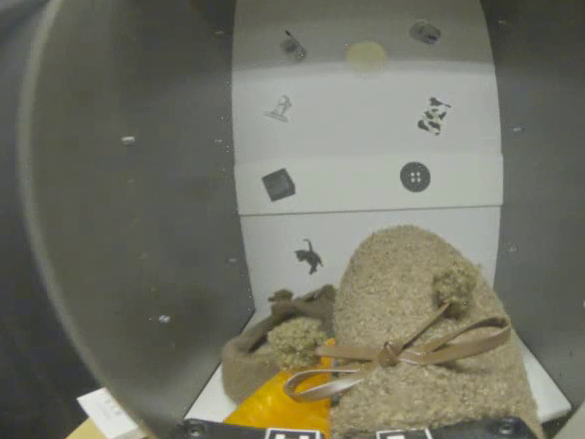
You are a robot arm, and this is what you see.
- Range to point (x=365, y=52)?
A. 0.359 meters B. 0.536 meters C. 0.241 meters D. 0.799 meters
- A
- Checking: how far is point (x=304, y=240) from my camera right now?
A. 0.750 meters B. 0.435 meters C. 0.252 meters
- B
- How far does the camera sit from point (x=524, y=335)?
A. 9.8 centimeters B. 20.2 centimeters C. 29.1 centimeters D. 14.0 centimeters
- C
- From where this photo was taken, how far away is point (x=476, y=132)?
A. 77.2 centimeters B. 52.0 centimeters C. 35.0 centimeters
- C
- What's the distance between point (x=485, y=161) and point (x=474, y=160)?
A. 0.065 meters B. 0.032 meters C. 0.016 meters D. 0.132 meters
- C
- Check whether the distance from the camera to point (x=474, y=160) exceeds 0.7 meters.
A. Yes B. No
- B
